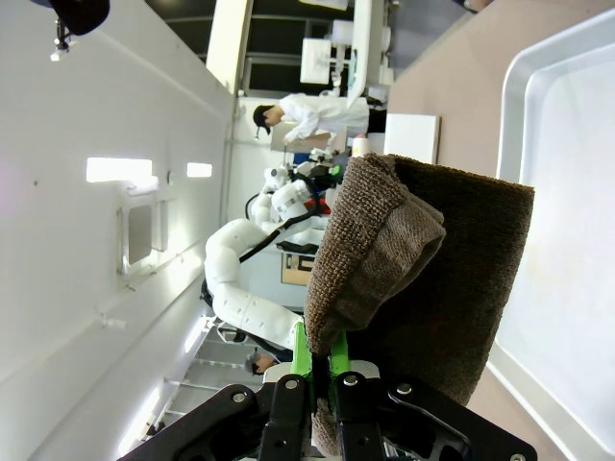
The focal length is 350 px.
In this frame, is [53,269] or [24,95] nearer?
[24,95]

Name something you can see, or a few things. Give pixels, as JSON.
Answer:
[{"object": "cloth", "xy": [423, 260]}]

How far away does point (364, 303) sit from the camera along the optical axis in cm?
11.2

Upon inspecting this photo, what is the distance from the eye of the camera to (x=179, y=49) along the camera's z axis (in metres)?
3.395

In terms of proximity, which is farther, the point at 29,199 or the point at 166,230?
the point at 166,230

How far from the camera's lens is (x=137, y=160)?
2916 mm

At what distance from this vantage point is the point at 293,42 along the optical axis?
228.16 inches

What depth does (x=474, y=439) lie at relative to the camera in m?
0.072

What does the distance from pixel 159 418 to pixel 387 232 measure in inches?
157.90

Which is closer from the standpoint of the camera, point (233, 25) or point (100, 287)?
point (100, 287)

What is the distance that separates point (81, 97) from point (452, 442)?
8.751 ft

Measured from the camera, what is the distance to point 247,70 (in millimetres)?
5842

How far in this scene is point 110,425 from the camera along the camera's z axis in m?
2.346

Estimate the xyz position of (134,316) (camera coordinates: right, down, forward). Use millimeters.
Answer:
(-1625, 740, 2967)

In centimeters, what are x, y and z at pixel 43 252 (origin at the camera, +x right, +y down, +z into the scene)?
(-162.6, 9.0, 173.5)

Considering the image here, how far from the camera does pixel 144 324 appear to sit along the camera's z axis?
3.189 metres

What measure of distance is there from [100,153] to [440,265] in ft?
9.203

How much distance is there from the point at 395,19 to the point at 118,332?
4932mm
